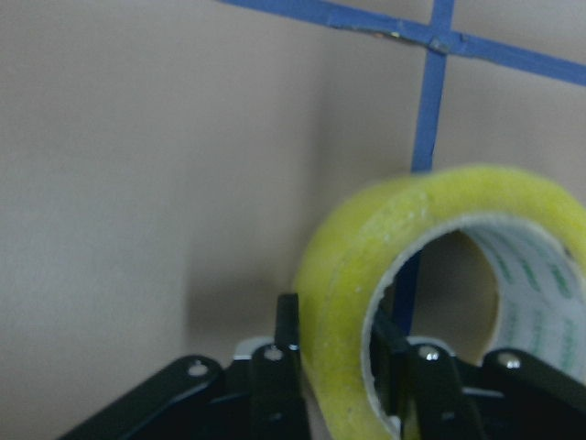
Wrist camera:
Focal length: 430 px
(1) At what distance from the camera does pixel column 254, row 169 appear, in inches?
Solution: 6.5 in
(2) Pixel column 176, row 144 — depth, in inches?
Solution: 6.2 in
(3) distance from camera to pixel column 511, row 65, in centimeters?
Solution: 19.1 cm
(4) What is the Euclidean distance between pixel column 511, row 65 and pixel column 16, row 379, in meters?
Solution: 0.233 m
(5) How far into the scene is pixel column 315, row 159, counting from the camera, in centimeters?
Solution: 17.1 cm
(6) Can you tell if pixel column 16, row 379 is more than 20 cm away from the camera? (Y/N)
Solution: N
